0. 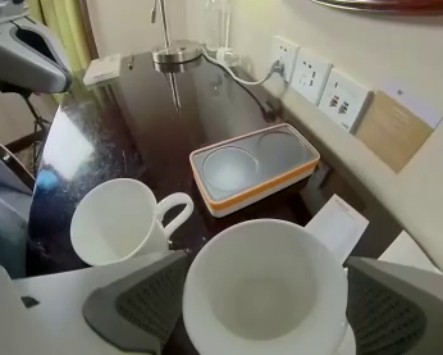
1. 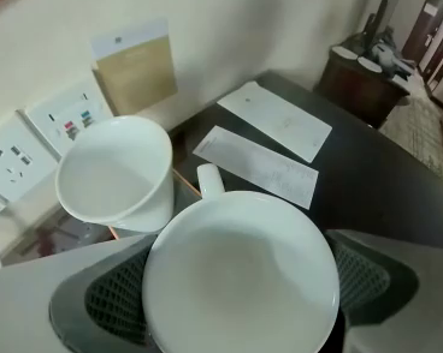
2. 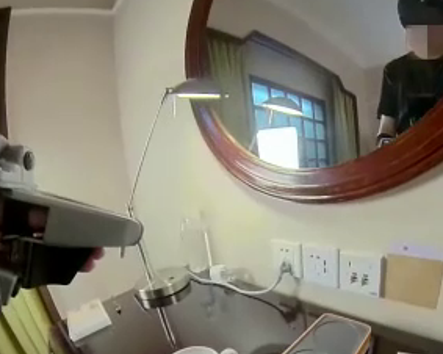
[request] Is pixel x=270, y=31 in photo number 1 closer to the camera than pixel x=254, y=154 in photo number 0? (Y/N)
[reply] N.
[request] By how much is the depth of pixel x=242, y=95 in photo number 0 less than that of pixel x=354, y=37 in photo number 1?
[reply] 41.3 cm.
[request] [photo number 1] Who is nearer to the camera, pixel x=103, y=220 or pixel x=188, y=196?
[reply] Pixel x=103, y=220.
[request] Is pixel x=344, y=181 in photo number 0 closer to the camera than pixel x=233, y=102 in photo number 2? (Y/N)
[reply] Y.
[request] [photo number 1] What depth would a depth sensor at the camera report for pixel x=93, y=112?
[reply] 19.3 cm.
